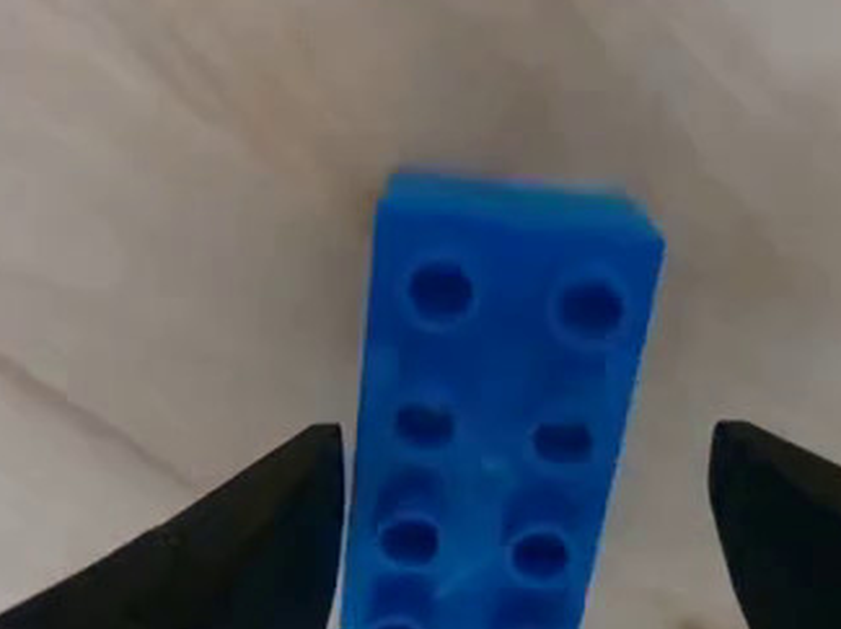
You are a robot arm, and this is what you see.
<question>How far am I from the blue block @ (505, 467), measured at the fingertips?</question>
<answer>8 mm</answer>
